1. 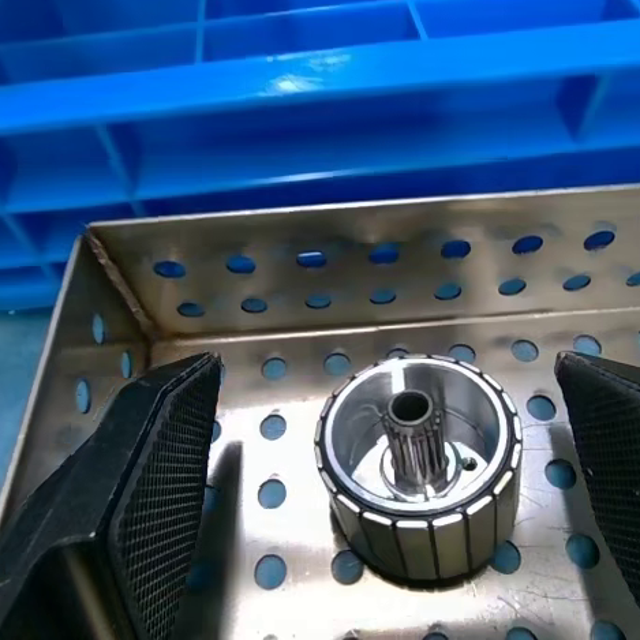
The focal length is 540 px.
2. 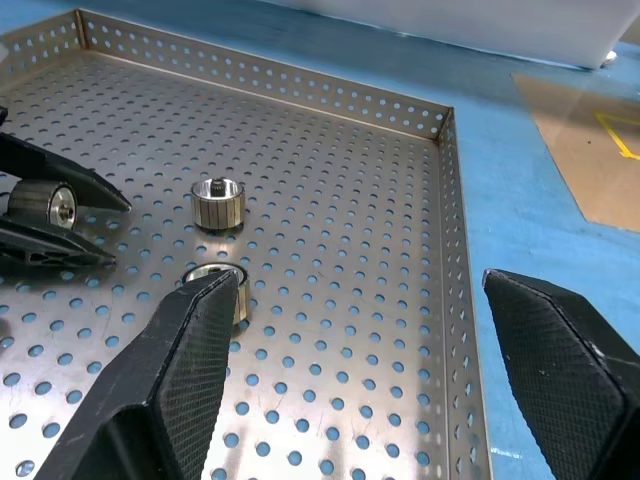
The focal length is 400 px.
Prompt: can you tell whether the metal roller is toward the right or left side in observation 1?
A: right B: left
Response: A

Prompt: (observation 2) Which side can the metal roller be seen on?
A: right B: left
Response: B

